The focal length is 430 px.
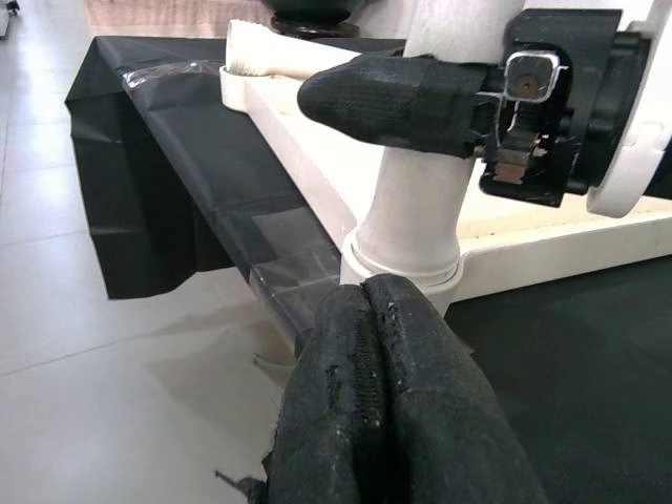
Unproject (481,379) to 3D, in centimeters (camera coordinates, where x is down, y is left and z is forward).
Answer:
(1.9, -2.1, 6.4)

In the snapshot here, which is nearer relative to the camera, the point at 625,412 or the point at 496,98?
the point at 496,98

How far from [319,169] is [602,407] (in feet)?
0.634

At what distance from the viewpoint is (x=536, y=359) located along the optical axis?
204 millimetres

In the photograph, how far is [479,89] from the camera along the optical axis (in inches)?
5.12

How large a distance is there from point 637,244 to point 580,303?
0.237 feet

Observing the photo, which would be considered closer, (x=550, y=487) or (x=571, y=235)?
(x=550, y=487)

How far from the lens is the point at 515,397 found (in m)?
0.186

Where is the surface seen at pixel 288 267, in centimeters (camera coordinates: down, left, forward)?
(0.8, 2.9, 23.7)

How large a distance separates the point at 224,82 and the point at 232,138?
0.060m

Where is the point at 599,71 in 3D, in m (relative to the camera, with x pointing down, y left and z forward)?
(-0.049, -0.070, 0.115)

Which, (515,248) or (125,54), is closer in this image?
(515,248)

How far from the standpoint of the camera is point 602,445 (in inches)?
6.70

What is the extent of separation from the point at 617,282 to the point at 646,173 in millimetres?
181

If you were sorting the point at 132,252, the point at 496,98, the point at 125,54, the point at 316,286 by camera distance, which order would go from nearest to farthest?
the point at 496,98
the point at 316,286
the point at 125,54
the point at 132,252

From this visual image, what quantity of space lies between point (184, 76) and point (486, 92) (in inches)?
17.04

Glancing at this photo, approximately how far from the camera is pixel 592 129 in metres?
0.120

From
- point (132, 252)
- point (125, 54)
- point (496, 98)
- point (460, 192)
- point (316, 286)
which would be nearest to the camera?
point (496, 98)

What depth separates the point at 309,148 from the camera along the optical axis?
29.0 cm

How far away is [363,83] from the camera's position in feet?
0.482

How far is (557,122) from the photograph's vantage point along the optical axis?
123 mm

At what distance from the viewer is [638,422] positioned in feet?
0.595

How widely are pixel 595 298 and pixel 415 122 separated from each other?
180 millimetres
